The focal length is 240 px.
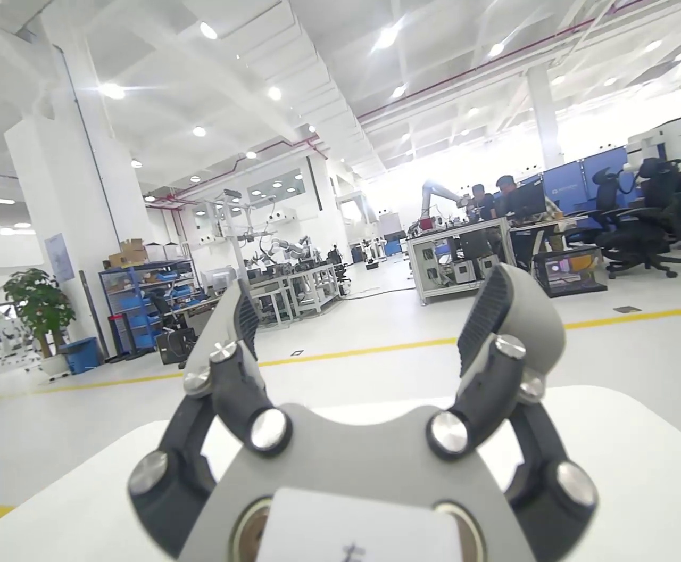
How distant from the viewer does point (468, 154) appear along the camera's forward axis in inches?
258.95

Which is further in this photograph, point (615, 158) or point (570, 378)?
point (615, 158)

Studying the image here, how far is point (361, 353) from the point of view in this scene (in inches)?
88.61

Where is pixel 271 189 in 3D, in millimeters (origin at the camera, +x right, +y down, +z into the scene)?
(-2544, -2087, 6725)

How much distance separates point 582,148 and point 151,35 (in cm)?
795.5

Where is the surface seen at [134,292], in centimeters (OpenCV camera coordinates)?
(-376.1, 48.8, 393.5)

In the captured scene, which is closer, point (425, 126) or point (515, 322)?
point (515, 322)

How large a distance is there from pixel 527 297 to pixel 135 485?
120mm

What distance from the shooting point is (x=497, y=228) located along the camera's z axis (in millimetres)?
3083

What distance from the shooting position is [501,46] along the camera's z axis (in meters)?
4.847

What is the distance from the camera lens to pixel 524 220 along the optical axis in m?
2.807

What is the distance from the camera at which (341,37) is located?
4215mm

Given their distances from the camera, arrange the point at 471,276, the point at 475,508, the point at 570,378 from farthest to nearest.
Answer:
the point at 471,276 → the point at 570,378 → the point at 475,508

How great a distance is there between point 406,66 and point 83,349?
25.460 ft

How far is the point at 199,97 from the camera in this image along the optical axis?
4.523m

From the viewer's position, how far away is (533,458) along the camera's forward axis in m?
0.065

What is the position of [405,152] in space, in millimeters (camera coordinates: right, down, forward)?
(1320, -3297, 7041)

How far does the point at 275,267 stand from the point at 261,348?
5.525ft

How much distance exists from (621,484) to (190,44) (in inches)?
231.73

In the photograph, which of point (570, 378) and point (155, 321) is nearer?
point (570, 378)

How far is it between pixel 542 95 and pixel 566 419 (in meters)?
7.248

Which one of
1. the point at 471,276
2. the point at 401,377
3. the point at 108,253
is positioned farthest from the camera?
the point at 108,253

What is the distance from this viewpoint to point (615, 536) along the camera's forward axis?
0.200 metres
